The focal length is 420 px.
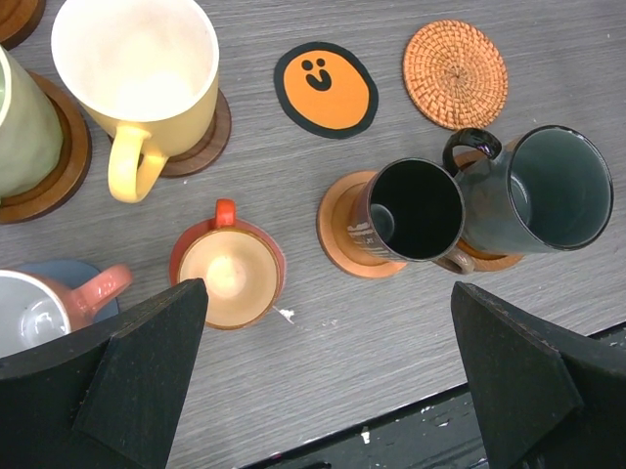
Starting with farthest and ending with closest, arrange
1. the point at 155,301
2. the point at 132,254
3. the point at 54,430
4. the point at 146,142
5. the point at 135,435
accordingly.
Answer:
the point at 132,254 → the point at 146,142 → the point at 155,301 → the point at 135,435 → the point at 54,430

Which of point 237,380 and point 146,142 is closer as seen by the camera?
point 146,142

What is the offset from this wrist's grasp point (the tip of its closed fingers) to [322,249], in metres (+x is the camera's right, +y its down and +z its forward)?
(0.003, -0.006, 0.193)

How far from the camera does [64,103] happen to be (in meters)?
0.305

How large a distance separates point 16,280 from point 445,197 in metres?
0.253

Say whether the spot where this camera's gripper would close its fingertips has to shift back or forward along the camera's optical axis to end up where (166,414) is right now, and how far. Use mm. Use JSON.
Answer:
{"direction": "back", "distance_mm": 33}

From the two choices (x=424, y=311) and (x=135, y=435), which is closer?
(x=135, y=435)

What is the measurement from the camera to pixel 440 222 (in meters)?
0.287

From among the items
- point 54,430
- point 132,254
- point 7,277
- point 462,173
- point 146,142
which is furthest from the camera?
point 462,173

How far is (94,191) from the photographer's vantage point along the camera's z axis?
0.312m

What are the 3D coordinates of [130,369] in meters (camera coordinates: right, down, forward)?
(-0.040, 0.030, 0.095)

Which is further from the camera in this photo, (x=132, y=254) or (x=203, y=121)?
(x=132, y=254)

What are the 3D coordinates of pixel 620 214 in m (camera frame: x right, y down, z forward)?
(0.314, -0.020, 0.410)

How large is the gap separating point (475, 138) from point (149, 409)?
264 mm

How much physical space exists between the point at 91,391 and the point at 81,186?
269 mm

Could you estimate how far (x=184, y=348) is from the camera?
128 mm

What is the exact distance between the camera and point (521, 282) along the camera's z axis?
37.8 cm

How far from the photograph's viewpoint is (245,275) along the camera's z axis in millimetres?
272

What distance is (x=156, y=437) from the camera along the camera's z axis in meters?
0.109

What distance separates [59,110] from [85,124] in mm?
19

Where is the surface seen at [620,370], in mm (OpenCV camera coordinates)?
(49, 22, 64)

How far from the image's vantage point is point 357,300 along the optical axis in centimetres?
34.4

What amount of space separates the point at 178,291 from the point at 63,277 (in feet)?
0.705

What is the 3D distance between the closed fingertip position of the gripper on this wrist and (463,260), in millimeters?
162

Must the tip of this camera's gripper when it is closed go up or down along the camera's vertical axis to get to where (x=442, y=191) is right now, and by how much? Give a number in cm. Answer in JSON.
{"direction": "up", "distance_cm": 4.8}

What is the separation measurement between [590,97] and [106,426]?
50.1 cm

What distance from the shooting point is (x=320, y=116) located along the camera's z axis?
1.154 ft
